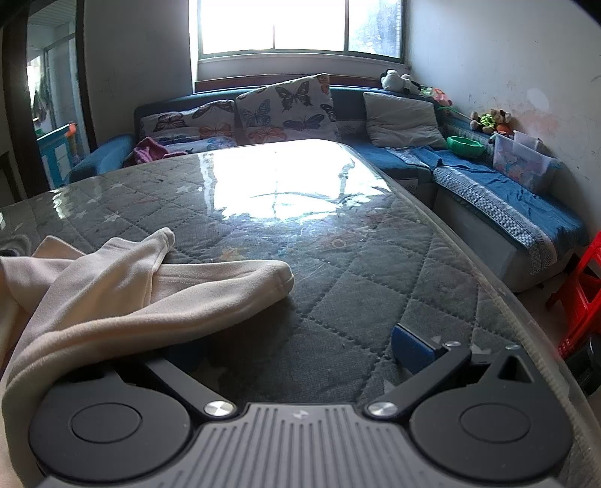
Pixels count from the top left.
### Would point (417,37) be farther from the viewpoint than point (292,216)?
Yes

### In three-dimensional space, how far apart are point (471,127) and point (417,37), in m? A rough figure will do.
Around 1.3 m

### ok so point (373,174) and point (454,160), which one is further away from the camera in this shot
Point (454,160)

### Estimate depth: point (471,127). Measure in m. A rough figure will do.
Around 1.6 m

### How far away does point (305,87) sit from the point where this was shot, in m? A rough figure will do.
Around 1.5 m

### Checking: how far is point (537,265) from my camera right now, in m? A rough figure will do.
Around 0.9 m

